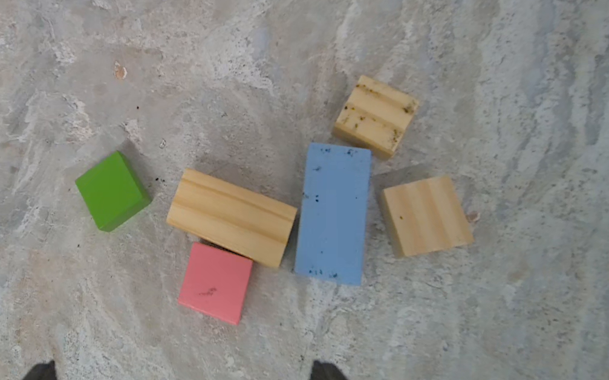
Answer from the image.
**Question:** What depth does the camera see the spot at column 299, row 15 at? Round it.
**Answer:** 0.24 m

**Question:** How far back from the lens is the spot at column 181, row 10? Round it.
**Answer:** 0.24 m

**Question:** Give me the depth of the spot at column 487, row 115. Round it.
**Answer:** 0.24 m

**Question:** Depth estimate for the spot at column 274, row 33, please. Round it.
**Answer:** 0.24 m

**Question:** Find the depth of the spot at column 585, row 374. Round it.
**Answer:** 0.22 m

**Question:** Please report the distance between the lens and the spot at column 204, row 7. Round it.
**Answer:** 0.24 m

**Question:** How far away does the spot at column 485, row 140 sit from the point where this was shot? Round it.
**Answer:** 0.24 m

